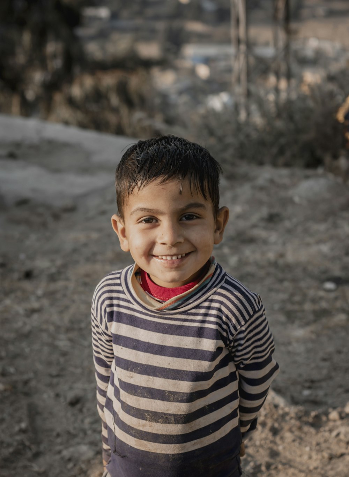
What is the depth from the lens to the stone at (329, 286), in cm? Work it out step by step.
Edge pixels: (322, 286), (337, 286)
True size across the view ≈ 9.4 cm
Apparent size = 337 − 322 = 15 px
Focal length ≈ 510 px
Distance = focal length × true size / apparent size = 510 × 9.4 / 15 = 319.6 cm
